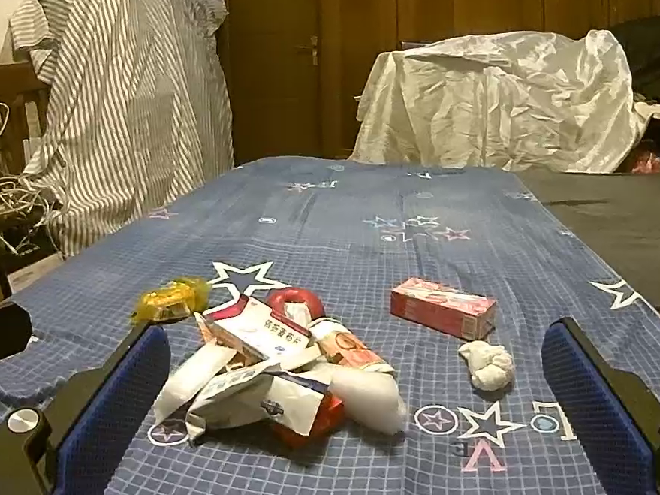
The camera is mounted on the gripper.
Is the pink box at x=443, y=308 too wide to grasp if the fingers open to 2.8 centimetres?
Yes
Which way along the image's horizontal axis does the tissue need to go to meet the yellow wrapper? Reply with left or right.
left
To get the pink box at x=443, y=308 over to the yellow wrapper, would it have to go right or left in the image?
left
